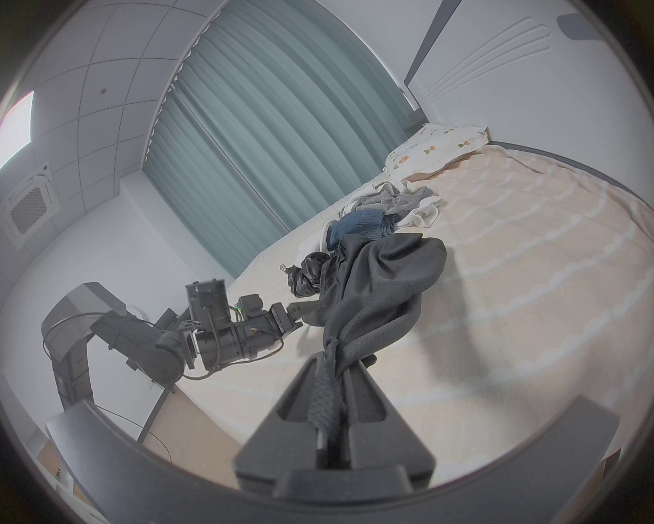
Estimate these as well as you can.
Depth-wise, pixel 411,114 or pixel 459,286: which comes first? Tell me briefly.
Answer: Of pixel 411,114 and pixel 459,286, the camera is closer to pixel 459,286.
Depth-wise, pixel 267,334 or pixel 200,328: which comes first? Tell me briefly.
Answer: Of pixel 267,334 and pixel 200,328, the camera is closer to pixel 200,328.
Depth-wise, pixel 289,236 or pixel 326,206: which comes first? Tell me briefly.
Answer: Of pixel 289,236 and pixel 326,206, the camera is closer to pixel 289,236.
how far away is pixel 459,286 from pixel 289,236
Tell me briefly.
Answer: The real-world distance between pixel 289,236 and pixel 459,286 is approximately 1406 mm.
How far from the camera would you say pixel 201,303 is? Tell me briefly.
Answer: The depth of pixel 201,303 is 210 mm.
